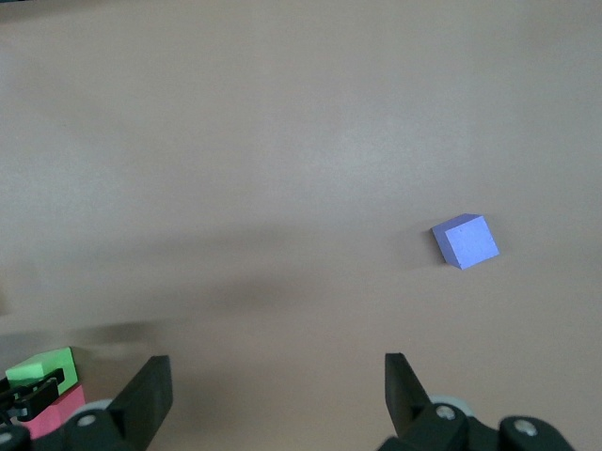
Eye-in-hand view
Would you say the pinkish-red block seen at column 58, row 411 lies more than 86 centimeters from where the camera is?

no

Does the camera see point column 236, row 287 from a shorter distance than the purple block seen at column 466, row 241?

no

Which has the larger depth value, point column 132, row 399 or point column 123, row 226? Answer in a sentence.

My answer is point column 123, row 226.

